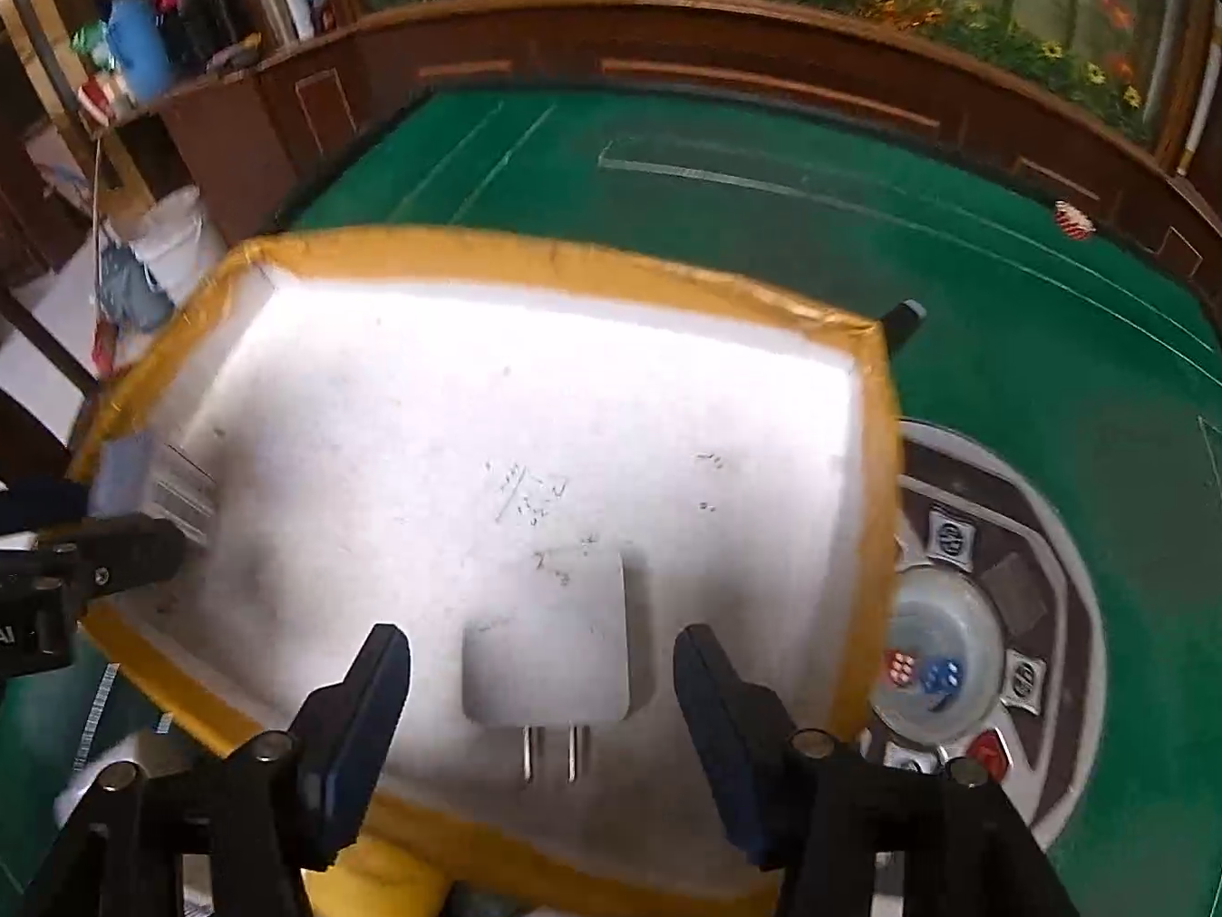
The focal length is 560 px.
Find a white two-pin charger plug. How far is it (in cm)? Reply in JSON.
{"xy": [546, 649], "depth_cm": 13.6}
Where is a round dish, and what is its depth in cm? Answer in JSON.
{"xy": [940, 649], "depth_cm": 14.9}
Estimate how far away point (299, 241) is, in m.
0.22
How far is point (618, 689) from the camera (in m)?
0.13
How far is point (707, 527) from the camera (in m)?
0.17
